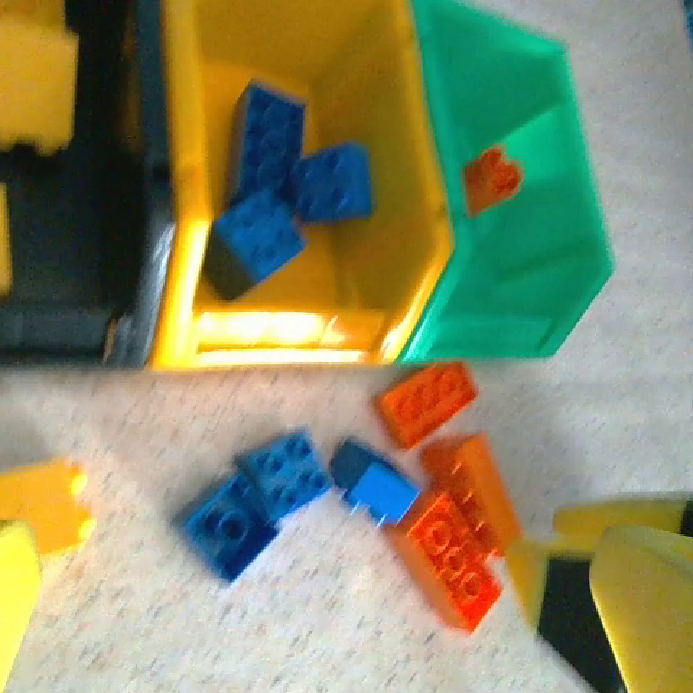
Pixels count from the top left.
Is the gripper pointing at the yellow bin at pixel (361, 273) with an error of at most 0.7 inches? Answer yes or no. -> no
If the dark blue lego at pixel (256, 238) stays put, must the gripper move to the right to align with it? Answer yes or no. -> no
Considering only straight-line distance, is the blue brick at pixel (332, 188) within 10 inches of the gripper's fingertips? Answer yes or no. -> yes
